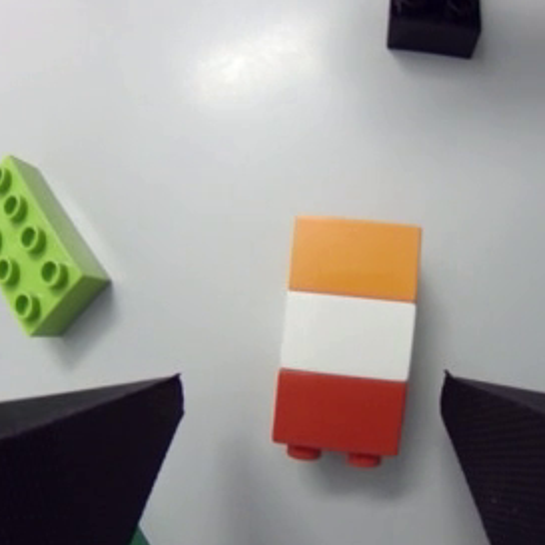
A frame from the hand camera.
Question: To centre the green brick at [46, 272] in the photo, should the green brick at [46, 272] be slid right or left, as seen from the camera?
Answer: Right

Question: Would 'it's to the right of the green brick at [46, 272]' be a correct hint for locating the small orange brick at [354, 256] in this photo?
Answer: Yes

